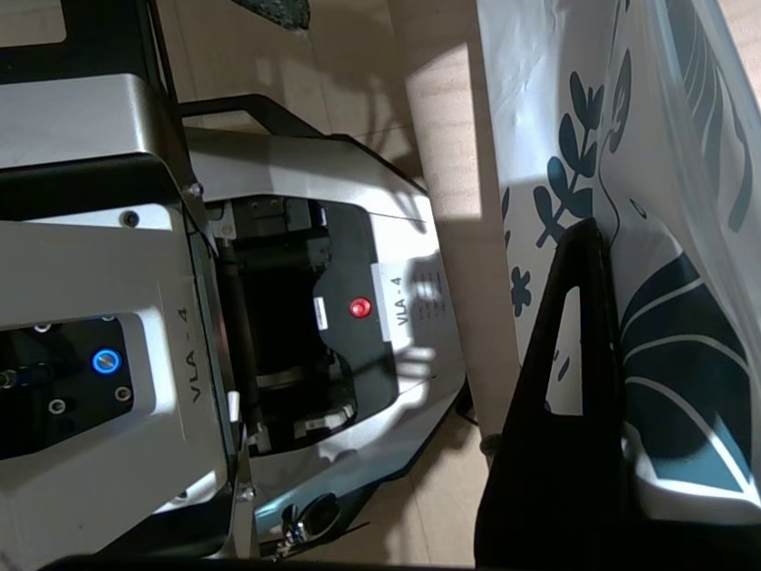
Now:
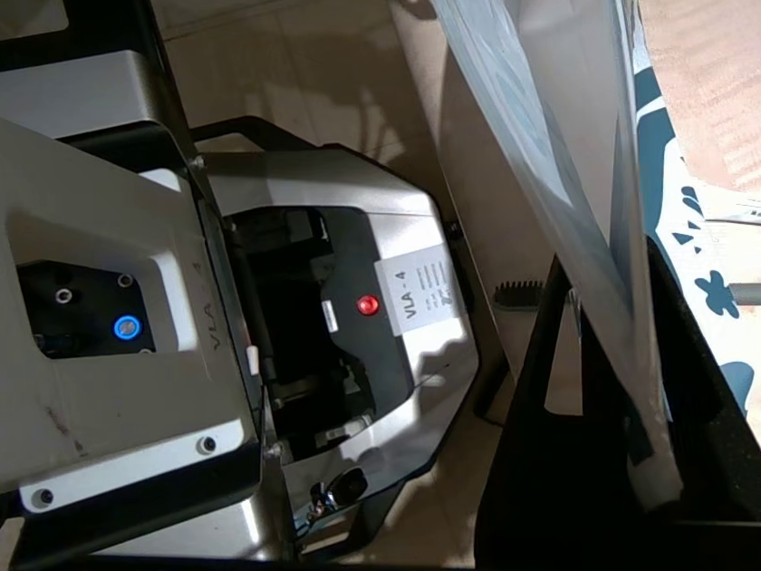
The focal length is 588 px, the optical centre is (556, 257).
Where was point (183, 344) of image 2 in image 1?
[160, 406]
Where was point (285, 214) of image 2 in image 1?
[285, 202]
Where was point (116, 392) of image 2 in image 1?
[80, 500]
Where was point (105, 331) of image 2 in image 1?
[83, 363]
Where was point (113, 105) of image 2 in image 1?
[105, 131]
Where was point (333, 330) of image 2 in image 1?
[323, 328]
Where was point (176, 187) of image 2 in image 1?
[167, 225]
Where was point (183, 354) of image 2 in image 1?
[159, 419]
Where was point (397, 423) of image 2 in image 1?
[377, 428]
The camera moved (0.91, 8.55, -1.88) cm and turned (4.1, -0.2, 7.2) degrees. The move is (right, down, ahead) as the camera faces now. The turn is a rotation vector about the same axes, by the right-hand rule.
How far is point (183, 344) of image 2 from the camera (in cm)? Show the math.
Match in image 1: (160, 406)
Lens distortion: small
Without the rotation = (160, 406) rotated by (-4.1, 0.2, -7.2) degrees = (178, 501)
Shift in y = 501 - 344 = 157 px
Pixels from centre = 501 - 257 = 244 px
Depth = (focal length * move down - pixels from centre * move ahead) / shift = (588 * 8.55 - 244 * (-1.88)) / 157 = (5027.4 - (-458.72)) / 157 = 5486.12 / 157 = 34.9 cm
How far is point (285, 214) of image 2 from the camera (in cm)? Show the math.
Match in image 1: (285, 202)
Lens distortion: small
Without the rotation = (285, 202) rotated by (-4.1, 0.2, -7.2) degrees = (286, 278)
Shift in y = 278 - 214 = 64 px
Pixels from centre = 278 - 257 = 21 px
Depth = (focal length * move down - pixels from centre * move ahead) / shift = (588 * 8.55 - 21 * (-1.88)) / 64 = (5027.4 - (-39.48)) / 64 = 5066.88 / 64 = 79.2 cm
